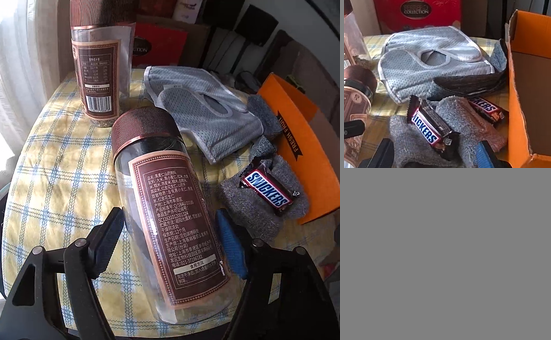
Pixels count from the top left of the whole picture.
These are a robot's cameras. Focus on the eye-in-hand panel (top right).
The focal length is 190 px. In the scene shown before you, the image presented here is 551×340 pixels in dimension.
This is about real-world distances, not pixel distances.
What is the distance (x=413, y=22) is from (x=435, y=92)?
0.51 m

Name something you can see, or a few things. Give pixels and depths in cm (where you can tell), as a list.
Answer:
- grey mesh glove [433,63]
- orange cardboard box [518,105]: 15.9 cm
- grey sock [409,153]: 18.5 cm

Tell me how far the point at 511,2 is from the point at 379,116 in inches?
37.61

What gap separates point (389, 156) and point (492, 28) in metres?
1.00

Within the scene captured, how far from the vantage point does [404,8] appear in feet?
2.06

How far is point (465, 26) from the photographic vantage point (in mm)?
748

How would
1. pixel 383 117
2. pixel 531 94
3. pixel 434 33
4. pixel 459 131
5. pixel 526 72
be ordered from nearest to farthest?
pixel 459 131
pixel 383 117
pixel 531 94
pixel 526 72
pixel 434 33

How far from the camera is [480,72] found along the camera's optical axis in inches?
11.93

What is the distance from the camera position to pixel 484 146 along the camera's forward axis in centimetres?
11.0

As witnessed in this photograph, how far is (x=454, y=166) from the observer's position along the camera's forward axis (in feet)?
0.68

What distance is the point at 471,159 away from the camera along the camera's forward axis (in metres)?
0.18

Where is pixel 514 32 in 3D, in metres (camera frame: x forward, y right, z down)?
(0.348, 0.134, -0.103)

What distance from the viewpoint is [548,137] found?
0.754ft

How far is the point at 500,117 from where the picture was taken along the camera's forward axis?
24.5 centimetres

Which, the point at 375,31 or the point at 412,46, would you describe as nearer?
the point at 412,46

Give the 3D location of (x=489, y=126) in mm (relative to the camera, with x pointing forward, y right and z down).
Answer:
(201, 48, 47)

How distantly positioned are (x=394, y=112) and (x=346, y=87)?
8.7 centimetres

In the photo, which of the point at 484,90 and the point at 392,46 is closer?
the point at 484,90
